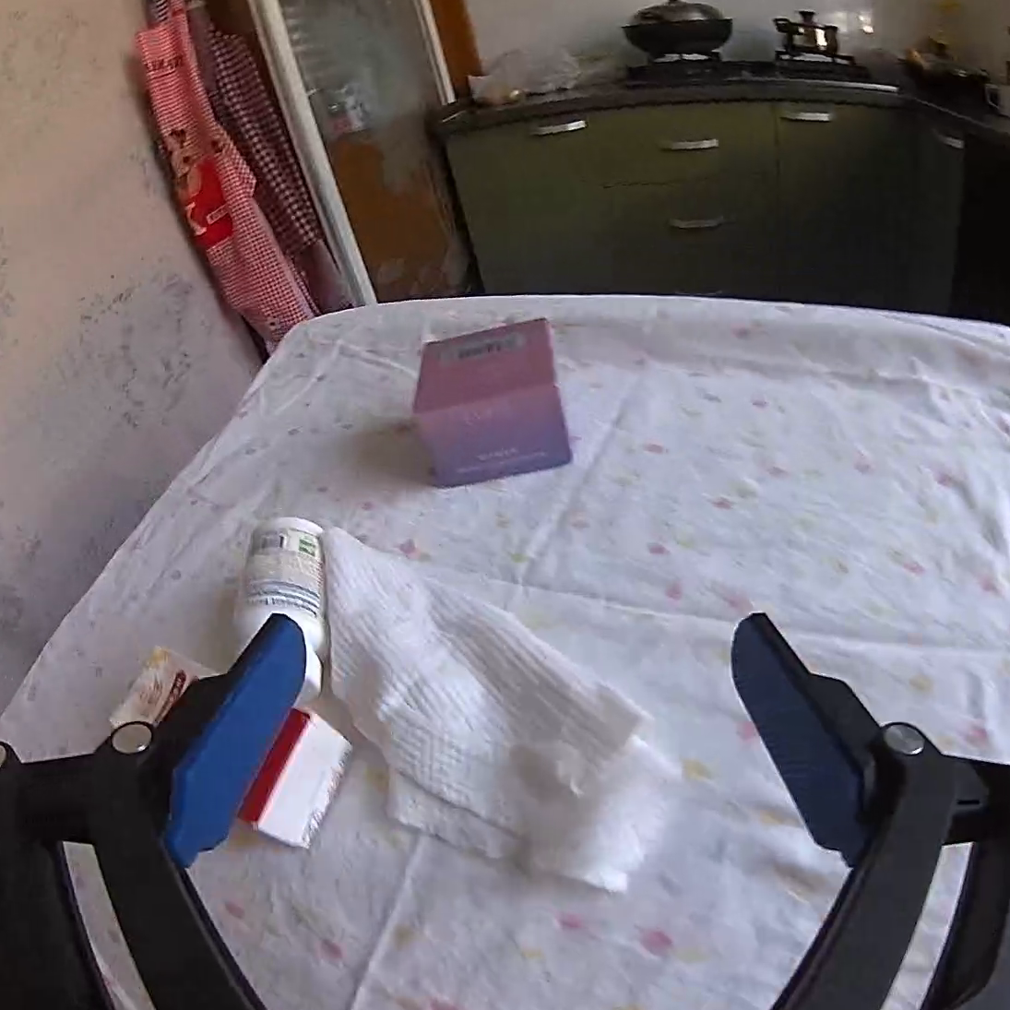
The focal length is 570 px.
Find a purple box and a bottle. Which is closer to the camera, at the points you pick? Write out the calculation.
Purple box: at (493, 410), depth ≈ 29.1 cm
Bottle: at (285, 567), depth ≈ 24.1 cm
Depths: 24.1 < 29.1
Answer: bottle
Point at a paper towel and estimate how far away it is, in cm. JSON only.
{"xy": [488, 715], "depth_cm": 20.7}
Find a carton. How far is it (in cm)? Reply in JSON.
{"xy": [299, 775], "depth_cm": 18.0}
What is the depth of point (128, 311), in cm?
83.5
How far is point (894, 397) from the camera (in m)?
0.293
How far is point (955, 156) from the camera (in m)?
0.820
